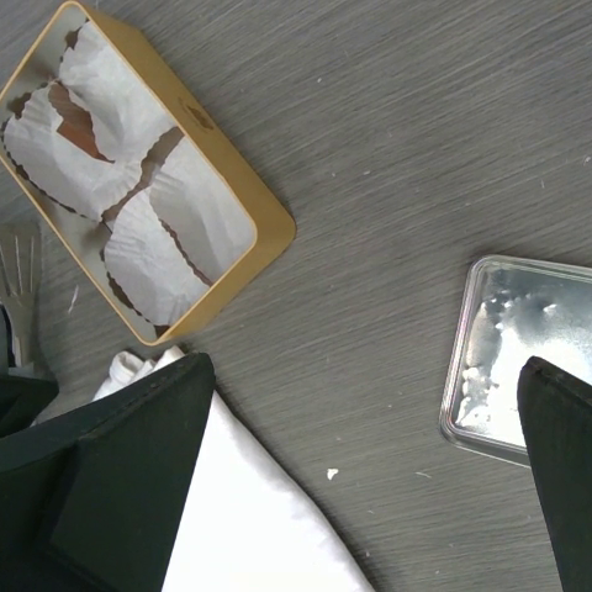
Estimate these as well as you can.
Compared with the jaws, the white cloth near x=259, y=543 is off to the left.
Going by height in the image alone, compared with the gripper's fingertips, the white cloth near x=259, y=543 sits lower.
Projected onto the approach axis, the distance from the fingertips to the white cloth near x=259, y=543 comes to 2.8 cm.
